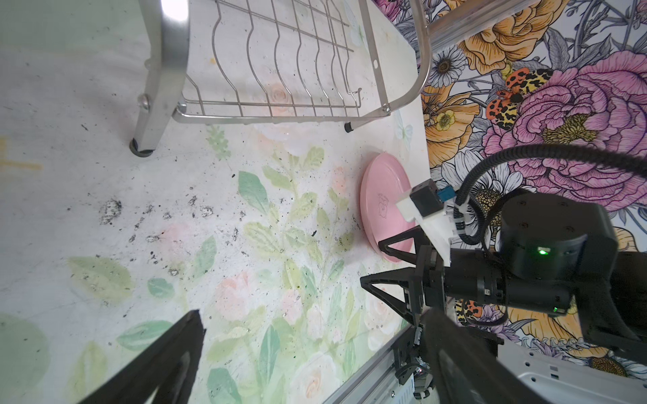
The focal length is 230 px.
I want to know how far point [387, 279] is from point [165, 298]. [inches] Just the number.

9.1

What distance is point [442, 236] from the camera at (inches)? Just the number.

10.7

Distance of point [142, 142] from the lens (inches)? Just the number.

6.7

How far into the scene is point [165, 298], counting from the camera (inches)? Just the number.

7.5

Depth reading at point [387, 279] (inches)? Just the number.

11.0

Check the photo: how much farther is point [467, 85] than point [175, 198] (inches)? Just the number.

19.7

